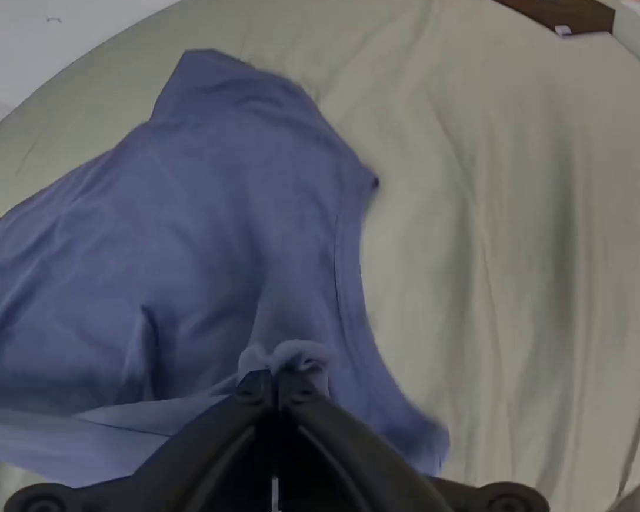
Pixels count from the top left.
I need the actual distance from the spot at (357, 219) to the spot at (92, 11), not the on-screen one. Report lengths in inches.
41.5 inches
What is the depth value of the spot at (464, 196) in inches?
9.5 inches
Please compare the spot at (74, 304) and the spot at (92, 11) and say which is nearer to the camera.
the spot at (74, 304)
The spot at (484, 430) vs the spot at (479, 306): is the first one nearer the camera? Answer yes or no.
yes
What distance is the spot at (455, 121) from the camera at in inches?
10.9 inches
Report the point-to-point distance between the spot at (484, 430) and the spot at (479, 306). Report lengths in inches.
3.0 inches
